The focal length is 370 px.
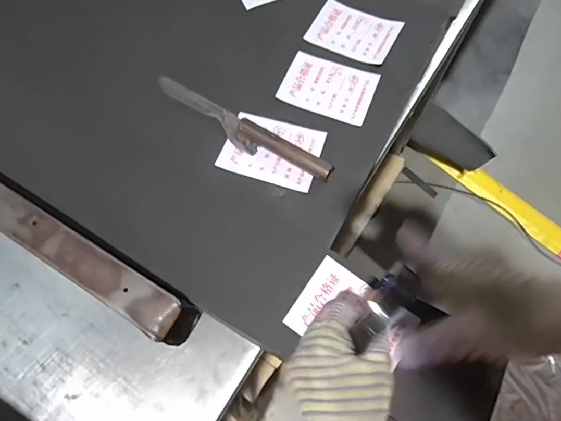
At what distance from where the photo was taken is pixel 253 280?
0.36 m

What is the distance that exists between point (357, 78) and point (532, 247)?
42.19 inches

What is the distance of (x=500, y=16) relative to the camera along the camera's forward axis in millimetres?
1239

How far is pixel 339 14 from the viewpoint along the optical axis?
0.47 meters

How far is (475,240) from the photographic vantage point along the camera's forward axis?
1190 mm

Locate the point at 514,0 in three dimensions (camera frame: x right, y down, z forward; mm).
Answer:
(768, -687, 1216)

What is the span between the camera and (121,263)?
0.34 m

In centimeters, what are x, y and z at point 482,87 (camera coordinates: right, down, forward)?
(70.1, -42.6, 129.0)

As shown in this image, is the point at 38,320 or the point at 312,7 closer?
the point at 38,320

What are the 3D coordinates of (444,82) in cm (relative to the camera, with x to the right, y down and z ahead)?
(56.3, -44.1, 127.4)

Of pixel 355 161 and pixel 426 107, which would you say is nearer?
pixel 355 161

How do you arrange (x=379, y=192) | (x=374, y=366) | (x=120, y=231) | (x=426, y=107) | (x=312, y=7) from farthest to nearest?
(x=379, y=192)
(x=426, y=107)
(x=312, y=7)
(x=120, y=231)
(x=374, y=366)

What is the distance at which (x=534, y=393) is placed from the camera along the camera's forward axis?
0.36 meters

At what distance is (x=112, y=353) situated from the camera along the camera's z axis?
380mm

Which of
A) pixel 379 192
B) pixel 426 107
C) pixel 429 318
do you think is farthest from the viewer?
pixel 379 192

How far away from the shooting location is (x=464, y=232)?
120.0 cm

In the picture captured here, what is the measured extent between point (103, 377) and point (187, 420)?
0.10 meters

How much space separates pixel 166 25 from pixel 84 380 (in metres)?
0.46

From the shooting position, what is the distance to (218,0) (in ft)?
1.67

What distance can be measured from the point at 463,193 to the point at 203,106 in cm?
110.8

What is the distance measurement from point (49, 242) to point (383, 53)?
409 mm

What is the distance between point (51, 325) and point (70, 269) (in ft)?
0.33

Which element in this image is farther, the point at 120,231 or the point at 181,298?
the point at 120,231
